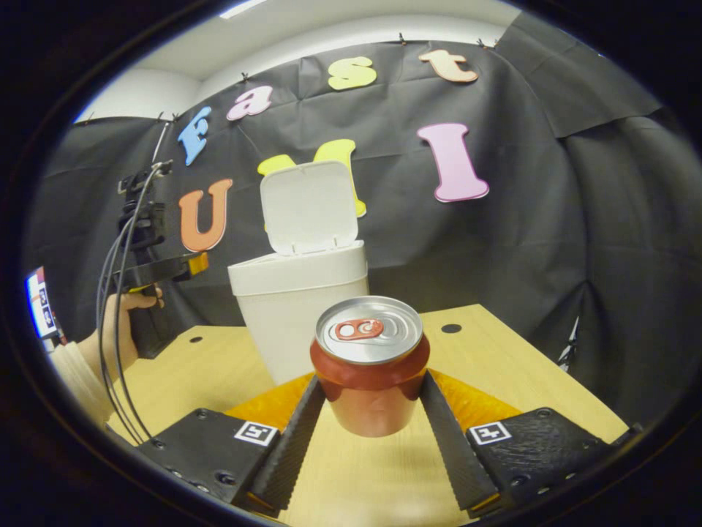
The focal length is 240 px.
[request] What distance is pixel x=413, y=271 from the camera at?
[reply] 0.660 m
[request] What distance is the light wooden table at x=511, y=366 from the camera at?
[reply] 0.318 m
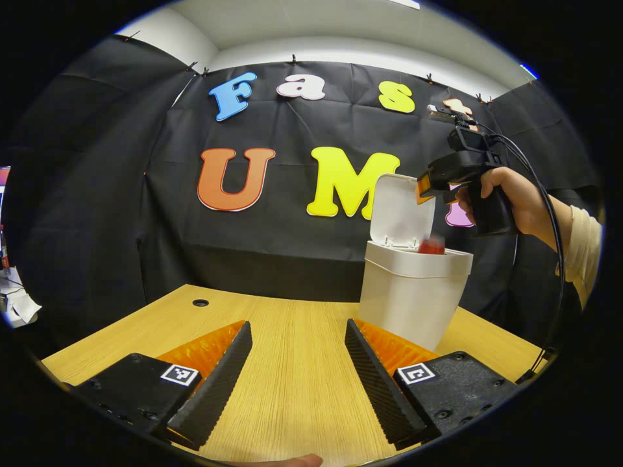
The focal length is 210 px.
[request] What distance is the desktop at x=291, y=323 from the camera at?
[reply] 0.464 m
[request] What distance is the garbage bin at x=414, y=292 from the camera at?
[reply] 0.276 m
